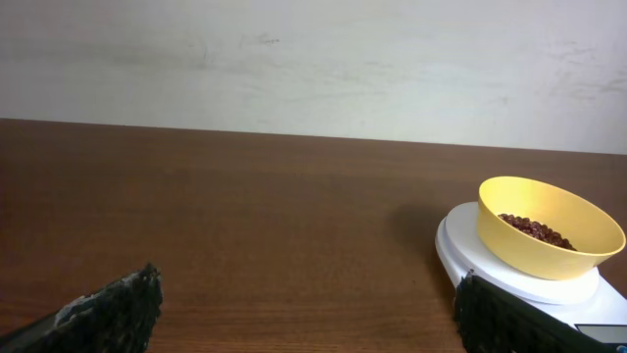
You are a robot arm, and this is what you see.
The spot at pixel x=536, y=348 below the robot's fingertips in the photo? yes
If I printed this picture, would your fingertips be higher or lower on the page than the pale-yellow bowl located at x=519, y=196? lower
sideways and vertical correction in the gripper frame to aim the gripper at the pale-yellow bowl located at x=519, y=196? 23.0 cm right; 10.3 cm down
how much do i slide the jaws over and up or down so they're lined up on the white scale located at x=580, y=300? 23.7 cm right; 14.9 cm down
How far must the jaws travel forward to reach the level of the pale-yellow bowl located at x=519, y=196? about 23.7 cm
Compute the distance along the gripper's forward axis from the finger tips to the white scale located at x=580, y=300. about 13.2 cm
